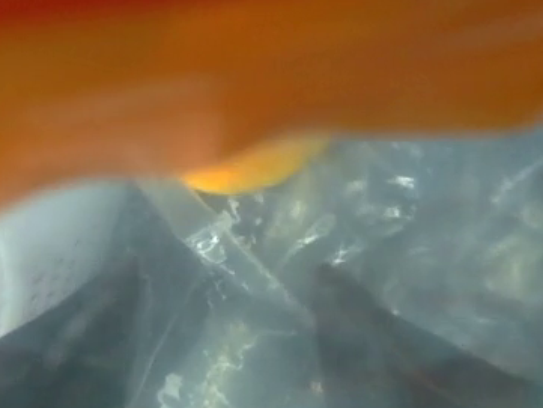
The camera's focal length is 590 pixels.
Which is at less depth: the spot at pixel (521, 283) or the spot at pixel (280, 402)?
the spot at pixel (521, 283)
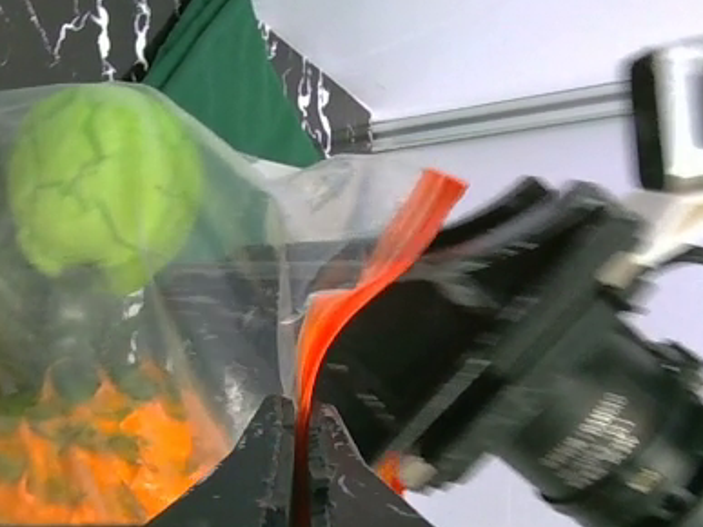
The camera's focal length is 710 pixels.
Which is at less depth: the spot at pixel (549, 293) or the spot at pixel (353, 498)?
the spot at pixel (353, 498)
